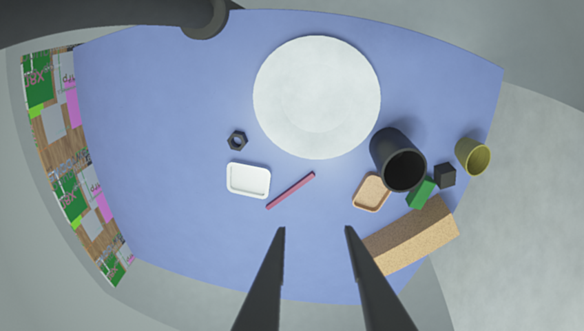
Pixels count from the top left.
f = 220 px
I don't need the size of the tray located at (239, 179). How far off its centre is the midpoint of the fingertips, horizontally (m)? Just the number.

0.19

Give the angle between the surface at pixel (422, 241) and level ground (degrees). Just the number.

0

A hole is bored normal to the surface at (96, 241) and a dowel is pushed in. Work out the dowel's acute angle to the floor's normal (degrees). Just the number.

90

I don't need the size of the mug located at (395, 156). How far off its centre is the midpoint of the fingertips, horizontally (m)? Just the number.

0.15

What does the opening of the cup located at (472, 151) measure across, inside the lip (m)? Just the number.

0.06

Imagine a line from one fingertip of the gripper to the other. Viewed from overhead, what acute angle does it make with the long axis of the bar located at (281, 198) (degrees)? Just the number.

43

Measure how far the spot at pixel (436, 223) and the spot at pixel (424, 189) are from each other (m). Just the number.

0.07

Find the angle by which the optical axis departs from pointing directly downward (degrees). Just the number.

29

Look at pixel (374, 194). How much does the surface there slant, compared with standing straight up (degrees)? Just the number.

90

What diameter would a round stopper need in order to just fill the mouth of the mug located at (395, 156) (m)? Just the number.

0.07

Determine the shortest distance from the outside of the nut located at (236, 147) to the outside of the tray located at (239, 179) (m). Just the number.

0.03

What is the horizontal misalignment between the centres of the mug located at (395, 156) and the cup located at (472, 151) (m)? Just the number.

0.17

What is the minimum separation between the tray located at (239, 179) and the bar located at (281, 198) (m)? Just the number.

0.02

